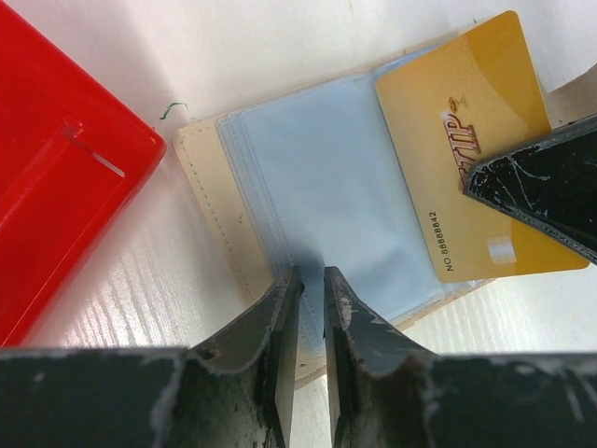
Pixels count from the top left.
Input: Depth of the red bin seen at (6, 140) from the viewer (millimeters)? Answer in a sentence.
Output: Seen from the camera, the red bin seen at (6, 140) lies at a depth of 139 millimeters.
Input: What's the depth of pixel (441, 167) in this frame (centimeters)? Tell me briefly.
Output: The range from the camera to pixel (441, 167) is 14.8 centimeters.
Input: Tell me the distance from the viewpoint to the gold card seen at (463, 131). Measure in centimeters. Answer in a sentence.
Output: The range from the camera to the gold card seen at (463, 131) is 13.7 centimeters.
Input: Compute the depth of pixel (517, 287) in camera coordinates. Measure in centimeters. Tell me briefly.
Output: The camera is separated from pixel (517, 287) by 17.5 centimeters.
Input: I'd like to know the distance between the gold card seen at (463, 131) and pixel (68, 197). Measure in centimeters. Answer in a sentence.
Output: The distance of the gold card seen at (463, 131) from pixel (68, 197) is about 12.3 centimeters.
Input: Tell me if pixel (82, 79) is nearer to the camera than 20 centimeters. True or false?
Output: true
